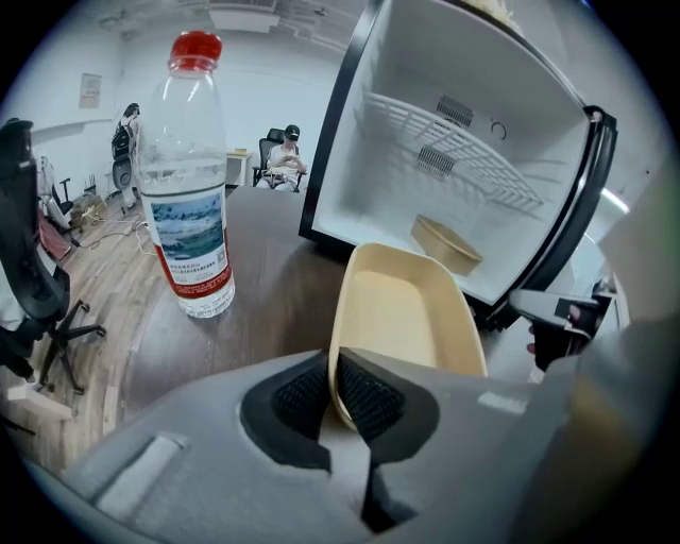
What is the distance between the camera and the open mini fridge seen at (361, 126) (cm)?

Depth: 22.1 cm.

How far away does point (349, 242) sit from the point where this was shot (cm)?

Somewhere near 25.6 cm.

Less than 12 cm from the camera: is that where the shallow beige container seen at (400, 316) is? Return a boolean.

False

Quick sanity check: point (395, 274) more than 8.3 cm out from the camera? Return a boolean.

True

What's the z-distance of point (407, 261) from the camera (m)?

Approximately 0.173 m.

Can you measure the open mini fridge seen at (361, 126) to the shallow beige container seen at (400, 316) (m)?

That's roughly 0.302 m.

